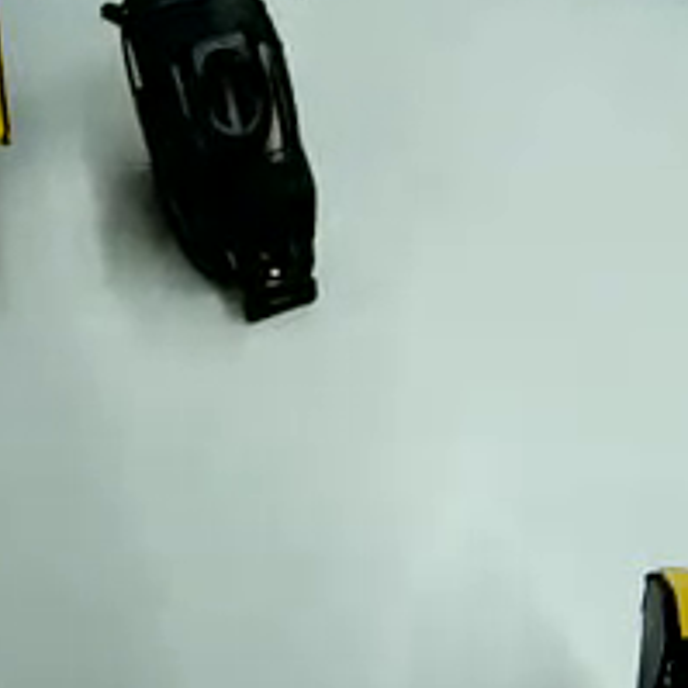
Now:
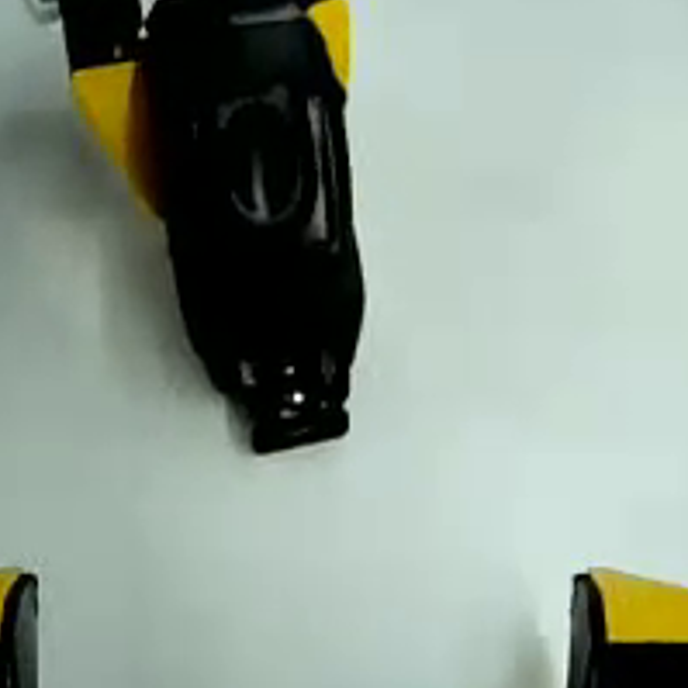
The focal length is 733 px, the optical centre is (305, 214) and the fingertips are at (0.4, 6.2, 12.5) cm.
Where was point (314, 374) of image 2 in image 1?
[285, 256]
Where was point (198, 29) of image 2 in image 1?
[168, 2]
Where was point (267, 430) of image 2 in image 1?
[255, 300]
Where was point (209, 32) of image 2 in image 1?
[179, 3]
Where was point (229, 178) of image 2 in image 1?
[209, 102]
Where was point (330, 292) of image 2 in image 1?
[289, 189]
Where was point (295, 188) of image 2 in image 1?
[257, 106]
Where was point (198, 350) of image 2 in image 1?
[188, 255]
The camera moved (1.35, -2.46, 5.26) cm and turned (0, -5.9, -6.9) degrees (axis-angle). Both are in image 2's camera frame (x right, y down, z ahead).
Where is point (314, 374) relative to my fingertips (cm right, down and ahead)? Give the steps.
In image 1: (285, 256)
Lens distortion: small
With the camera's turn undone = (285, 256) rotated by (0, 5.9, 6.9) degrees = (355, 258)
Parallax in y = 258 - 374 = -116 px
Pixels from centre = 258 - 214 = 44 px
Depth = (focal length · move down - pixels from centre · move ahead) / parallax = (733 · (-2.46) - 44 · 5.26) / (-116) = (-1803.18 - 231.44) / (-116) = -2034.62 / (-116) = 17.5 cm
Right of the camera = (x - centre x) · depth / focal length = (314 - 305) · 17.5 / 733 = 0.2 cm
Down from the camera = (y - centre y) · depth / focal length = (374 - 214) · 17.5 / 733 = 3.8 cm
Offset = (right, down, depth) - fingertips = (0.2, 3.8, 17.5) - (0.4, 6.2, 12.5) = (-0.2, -2.4, 5.0) cm
Would the fingertips close on that exact spot? no
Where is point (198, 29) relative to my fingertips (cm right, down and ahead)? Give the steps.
In image 1: (168, 2)
Lens distortion: small
With the camera's turn undone = (168, 2) rotated by (0, 5.9, 6.9) degrees = (271, -6)
Parallax in x = 271 - 198 = 73 px
Pixels from centre = 271 - 305 = -34 px
Depth = (focal length · move right - pixels from centre · move ahead) / parallax = (733 · 1.35 - (-34) · 5.26) / 73 = (989.55 - (-178.84)) / 73 = 1168.39 / 73 = 16.0 cm
Right of the camera ≈ -2.4 cm
Down from the camera ≈ -4.2 cm
Offset = (right, down, depth) - fingertips = (-2.4, -4.2, 16.0) - (0.4, 6.2, 12.5) = (-2.8, -10.4, 3.5) cm
Would the fingertips close on that exact spot? no
